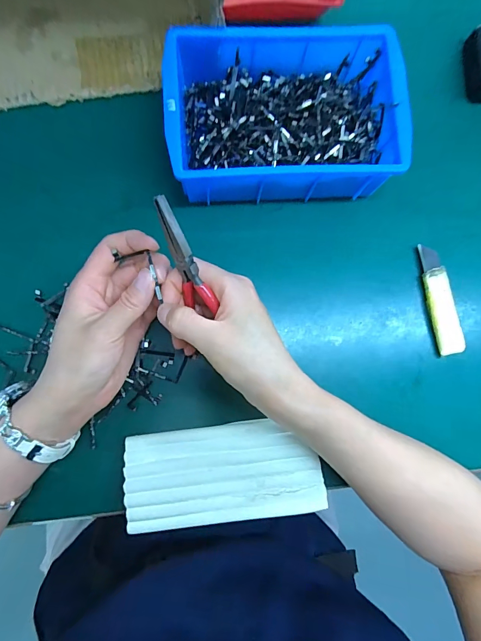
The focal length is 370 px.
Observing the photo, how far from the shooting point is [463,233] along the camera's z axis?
1.178 feet

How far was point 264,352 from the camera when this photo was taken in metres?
0.246

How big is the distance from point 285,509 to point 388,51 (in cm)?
40.6

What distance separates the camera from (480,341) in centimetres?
35.4

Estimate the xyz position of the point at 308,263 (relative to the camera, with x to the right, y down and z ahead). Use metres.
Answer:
(0.065, -0.055, 0.355)

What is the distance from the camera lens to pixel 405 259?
359 mm

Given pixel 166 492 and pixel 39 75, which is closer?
pixel 166 492

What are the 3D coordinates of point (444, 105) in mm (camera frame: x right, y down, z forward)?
(228, -241, 413)

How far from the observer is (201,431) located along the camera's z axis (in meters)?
0.322

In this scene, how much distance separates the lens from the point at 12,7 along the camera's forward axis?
36.1 cm

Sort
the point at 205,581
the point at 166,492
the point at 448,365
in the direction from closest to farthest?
the point at 205,581
the point at 166,492
the point at 448,365

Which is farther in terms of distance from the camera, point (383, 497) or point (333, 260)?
point (333, 260)

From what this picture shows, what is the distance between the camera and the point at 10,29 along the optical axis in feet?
1.173

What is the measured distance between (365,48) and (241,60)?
0.112m

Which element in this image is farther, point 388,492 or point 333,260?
point 333,260

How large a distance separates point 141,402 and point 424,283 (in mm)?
288

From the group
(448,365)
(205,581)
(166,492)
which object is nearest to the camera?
(205,581)

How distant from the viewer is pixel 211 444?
0.319m

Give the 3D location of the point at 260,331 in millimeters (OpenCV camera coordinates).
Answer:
(13, 7, 249)

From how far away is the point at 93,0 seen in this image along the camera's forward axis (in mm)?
372

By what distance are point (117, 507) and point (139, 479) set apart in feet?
0.104

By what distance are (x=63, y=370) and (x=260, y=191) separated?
22.1 centimetres

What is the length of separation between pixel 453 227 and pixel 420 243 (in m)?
0.036
